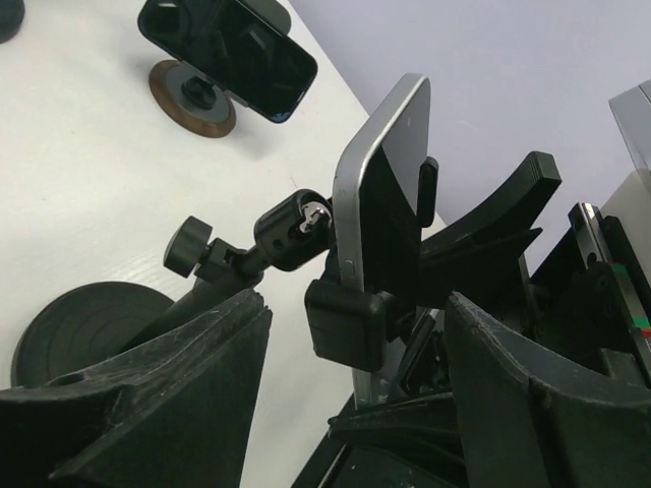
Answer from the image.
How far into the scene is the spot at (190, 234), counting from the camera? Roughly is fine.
Around 20cm.
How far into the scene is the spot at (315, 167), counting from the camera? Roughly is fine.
Around 57cm.
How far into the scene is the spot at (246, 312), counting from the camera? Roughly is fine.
Around 13cm.
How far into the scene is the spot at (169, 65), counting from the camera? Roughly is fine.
Around 46cm.
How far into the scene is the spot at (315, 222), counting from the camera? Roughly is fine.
Around 18cm.
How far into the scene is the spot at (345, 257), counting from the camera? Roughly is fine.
Around 13cm.
